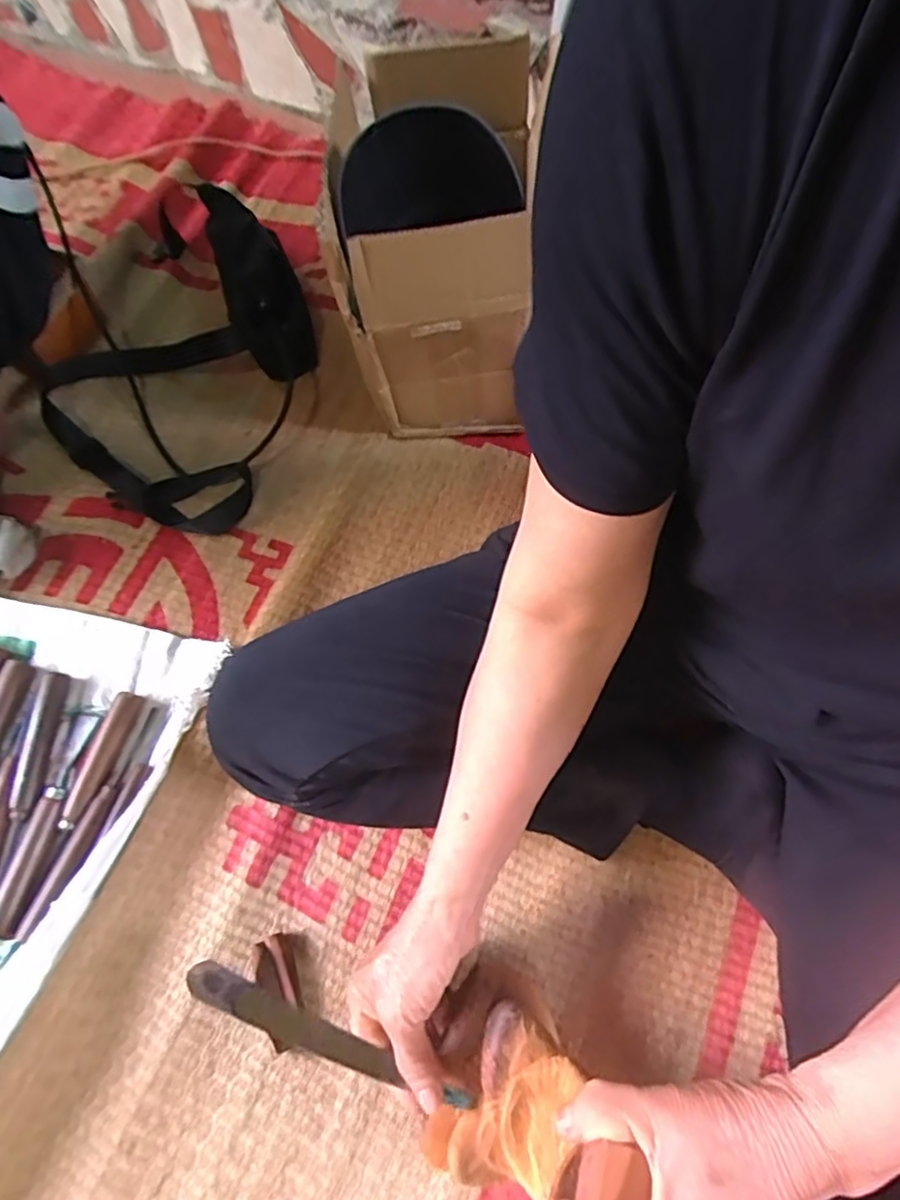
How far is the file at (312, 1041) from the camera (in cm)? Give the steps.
Edges: (191, 968), (459, 1107)
Actual span ≈ 19.1 cm
Span in pixels = sqrt((459 - 191)^2 + (1107 - 968)^2) = 302 px
Focal length ≈ 630 px
Depth = focal length * actual span / span in pixels = 630 * 19.1 / 302 = 39.8 cm
